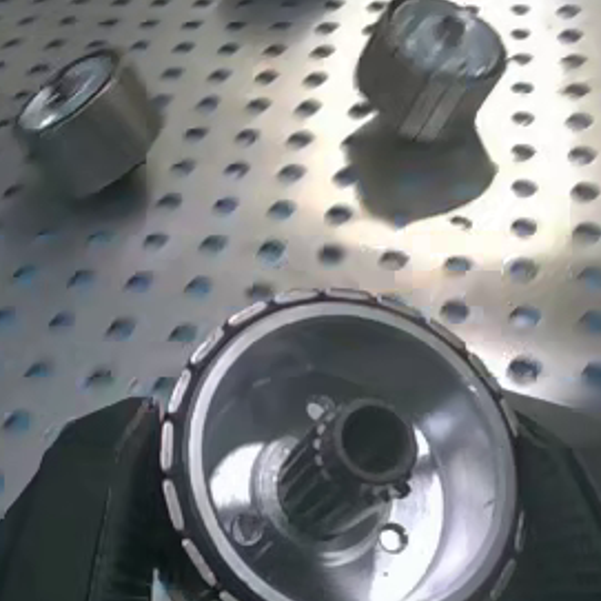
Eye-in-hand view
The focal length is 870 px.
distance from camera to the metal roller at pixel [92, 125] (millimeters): 226
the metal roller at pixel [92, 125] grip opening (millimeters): 36
